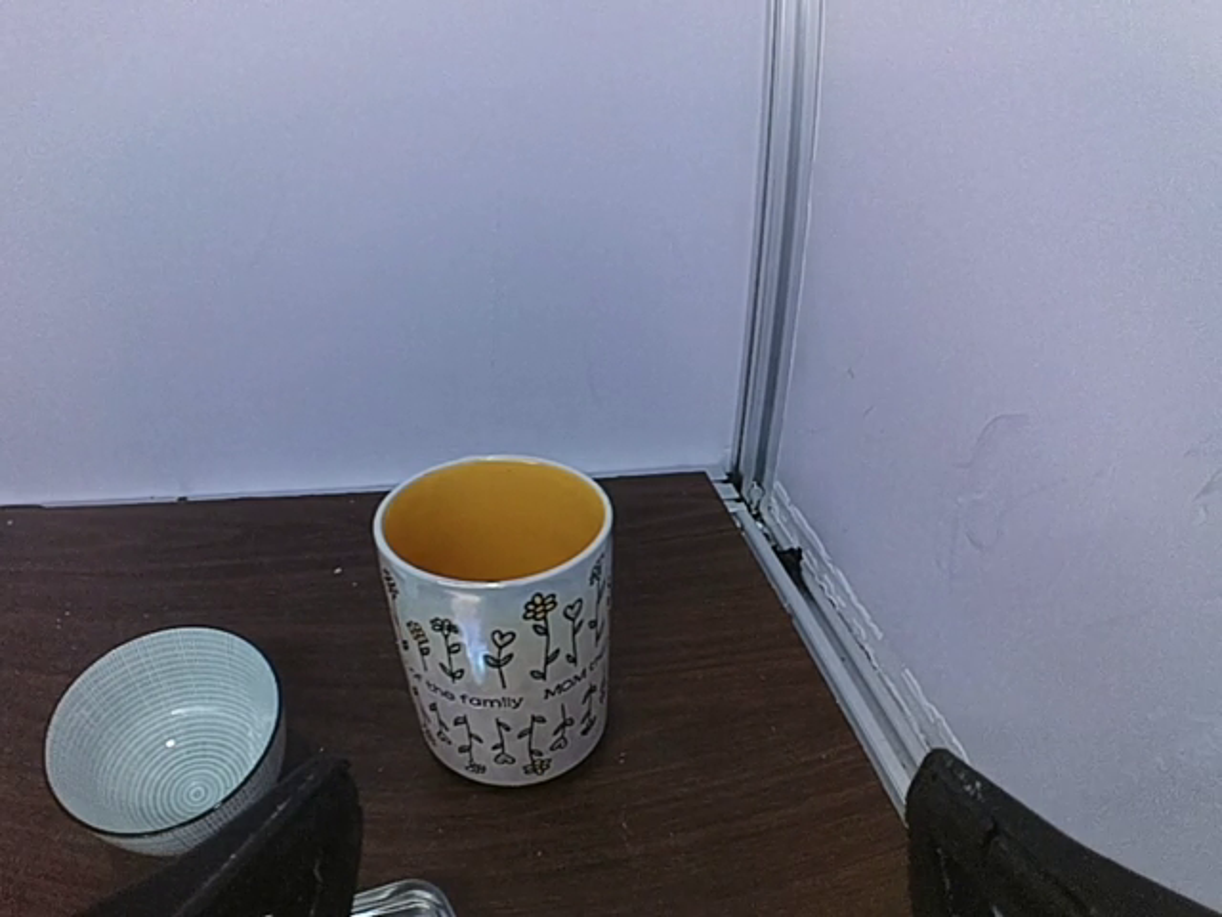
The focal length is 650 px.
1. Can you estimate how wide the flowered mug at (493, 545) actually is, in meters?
I'd say 0.079 meters.
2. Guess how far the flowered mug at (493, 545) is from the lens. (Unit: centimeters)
Looks like 27.5 centimeters.
